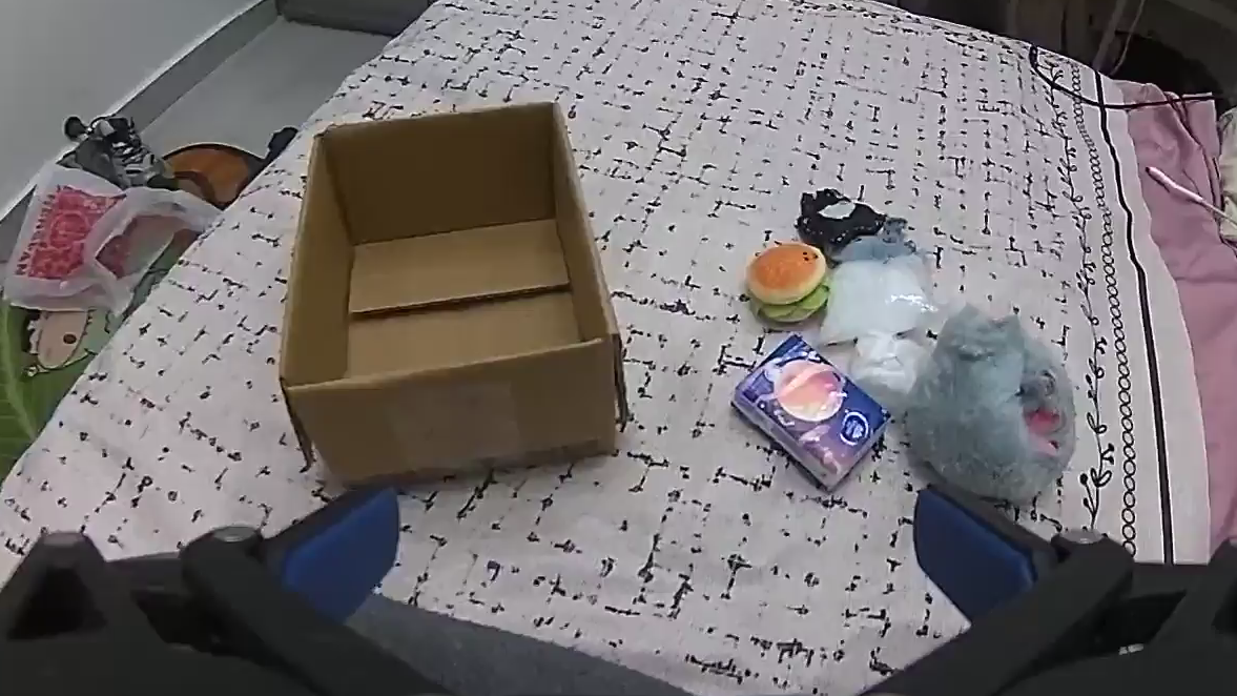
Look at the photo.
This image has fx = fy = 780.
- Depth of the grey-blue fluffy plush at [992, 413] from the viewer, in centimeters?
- 36.2 cm
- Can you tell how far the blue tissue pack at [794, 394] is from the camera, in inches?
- 16.1 in
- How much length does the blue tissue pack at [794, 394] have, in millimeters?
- 75 mm
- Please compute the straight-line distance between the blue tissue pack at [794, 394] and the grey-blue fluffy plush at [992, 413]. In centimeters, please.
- 10.6 cm
